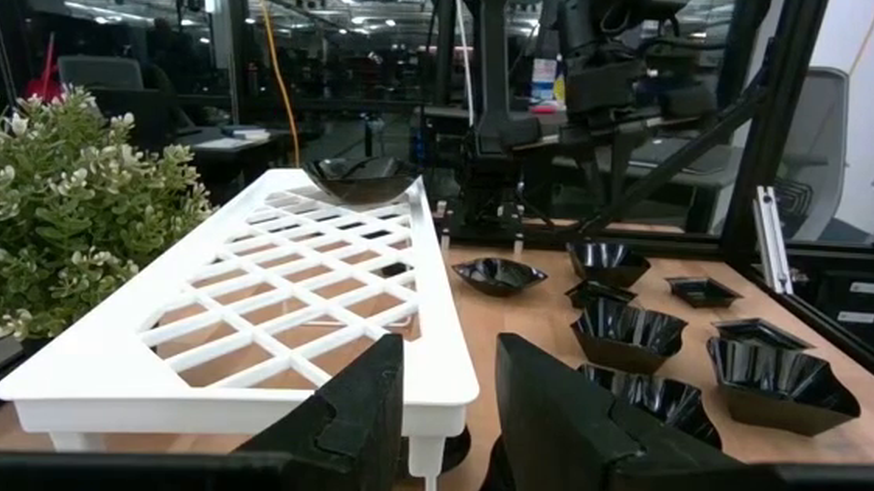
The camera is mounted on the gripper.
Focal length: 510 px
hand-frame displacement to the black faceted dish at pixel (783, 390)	right by 28 cm; down by 16 cm; forward by 23 cm
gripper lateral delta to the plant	left by 20 cm
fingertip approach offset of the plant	16 cm
